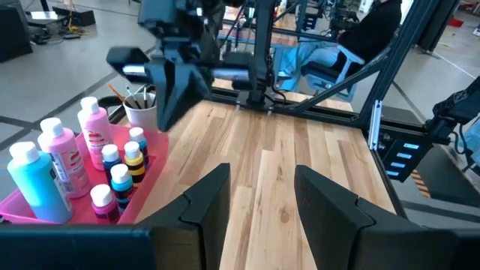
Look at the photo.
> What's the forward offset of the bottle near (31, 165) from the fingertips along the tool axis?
About 21.0 cm.
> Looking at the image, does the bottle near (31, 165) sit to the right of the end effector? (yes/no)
no
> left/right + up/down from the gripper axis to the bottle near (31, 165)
Left by 31.1 cm, then down by 10.0 cm.
